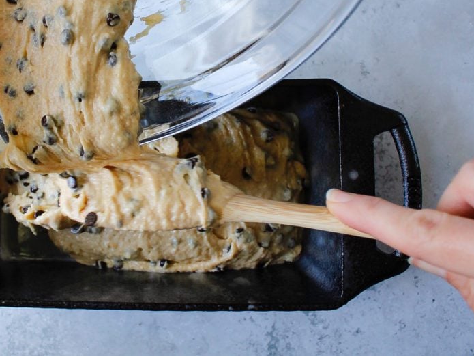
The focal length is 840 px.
How far is it from the black loaf pan @ [297, 285] over to the wooden spatula @ [284, 214]?
8.6 cm

